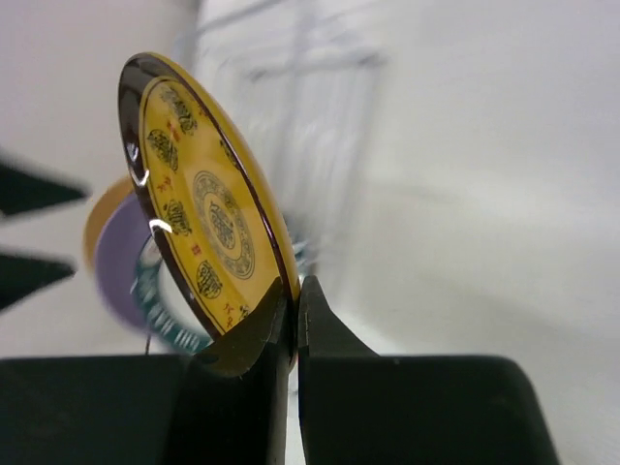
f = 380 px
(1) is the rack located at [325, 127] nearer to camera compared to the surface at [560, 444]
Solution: nope
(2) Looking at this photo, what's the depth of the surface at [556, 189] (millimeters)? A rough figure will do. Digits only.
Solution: 242
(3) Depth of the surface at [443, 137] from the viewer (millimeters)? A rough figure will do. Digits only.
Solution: 307
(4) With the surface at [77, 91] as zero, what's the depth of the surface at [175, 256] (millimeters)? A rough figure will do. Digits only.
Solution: -519
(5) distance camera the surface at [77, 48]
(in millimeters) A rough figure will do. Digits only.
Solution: 709
